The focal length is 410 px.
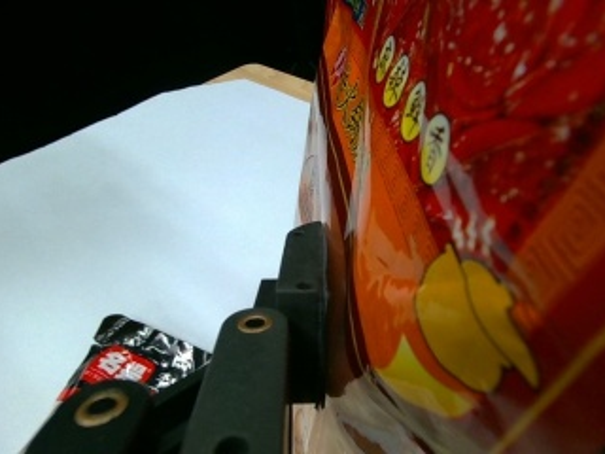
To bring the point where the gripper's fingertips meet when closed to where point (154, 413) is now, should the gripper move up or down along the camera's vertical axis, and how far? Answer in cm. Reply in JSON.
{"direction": "down", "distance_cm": 2.2}

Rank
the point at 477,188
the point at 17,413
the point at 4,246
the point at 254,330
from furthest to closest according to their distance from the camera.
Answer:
the point at 4,246, the point at 17,413, the point at 254,330, the point at 477,188

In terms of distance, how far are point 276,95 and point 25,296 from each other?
1.277 feet

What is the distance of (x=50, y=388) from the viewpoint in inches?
11.68

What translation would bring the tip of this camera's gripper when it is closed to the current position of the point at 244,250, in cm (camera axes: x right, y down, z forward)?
(-6.7, 1.5, 26.1)

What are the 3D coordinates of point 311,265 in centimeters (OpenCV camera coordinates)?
(0.2, 0.9, 9.6)

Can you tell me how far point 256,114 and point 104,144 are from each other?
19.4 cm

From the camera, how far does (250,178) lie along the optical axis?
451mm

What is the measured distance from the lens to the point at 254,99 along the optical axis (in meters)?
0.586

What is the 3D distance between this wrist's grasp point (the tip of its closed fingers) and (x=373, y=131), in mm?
39

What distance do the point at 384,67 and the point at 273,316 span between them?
5.4 centimetres

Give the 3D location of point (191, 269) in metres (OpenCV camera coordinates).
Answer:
(-0.095, 0.037, 0.364)

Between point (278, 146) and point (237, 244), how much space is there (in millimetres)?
161

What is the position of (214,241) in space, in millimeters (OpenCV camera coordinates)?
(-81, 13, 387)

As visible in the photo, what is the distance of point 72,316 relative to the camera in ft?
1.121

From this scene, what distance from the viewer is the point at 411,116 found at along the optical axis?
70 millimetres

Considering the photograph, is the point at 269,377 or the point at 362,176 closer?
the point at 269,377

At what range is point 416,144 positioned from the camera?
0.066 metres

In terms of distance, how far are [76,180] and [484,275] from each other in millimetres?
518

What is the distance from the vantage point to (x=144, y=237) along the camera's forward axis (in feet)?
1.314

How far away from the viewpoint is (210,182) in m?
0.453

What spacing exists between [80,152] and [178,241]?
23.4 centimetres

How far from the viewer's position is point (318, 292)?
0.087 m

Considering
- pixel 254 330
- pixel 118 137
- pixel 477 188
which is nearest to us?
pixel 477 188

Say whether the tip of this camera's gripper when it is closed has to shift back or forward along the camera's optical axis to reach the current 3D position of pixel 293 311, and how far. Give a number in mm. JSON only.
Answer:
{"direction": "back", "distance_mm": 25}

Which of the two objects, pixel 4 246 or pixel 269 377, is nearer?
pixel 269 377

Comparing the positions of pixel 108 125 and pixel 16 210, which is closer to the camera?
pixel 16 210
